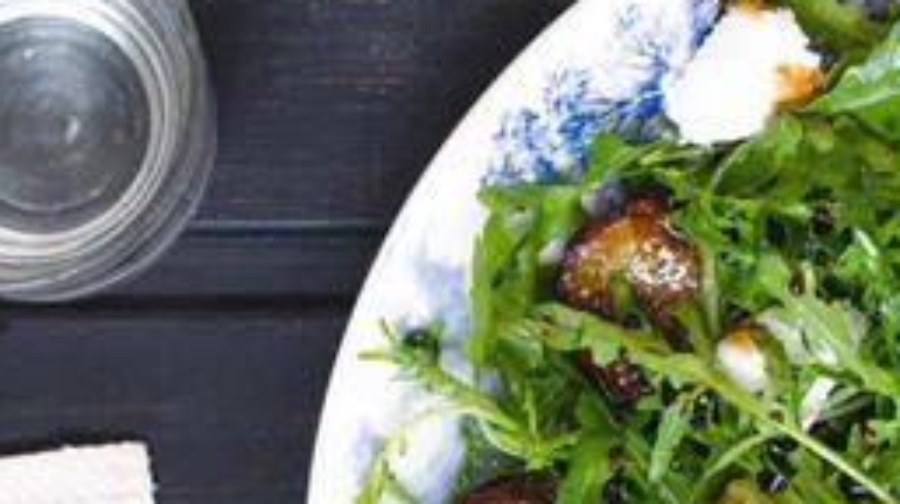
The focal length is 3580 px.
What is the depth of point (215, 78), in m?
0.70
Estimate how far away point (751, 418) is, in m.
0.64
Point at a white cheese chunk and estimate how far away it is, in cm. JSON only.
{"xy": [740, 75], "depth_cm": 63.1}
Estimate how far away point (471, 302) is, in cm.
64.9
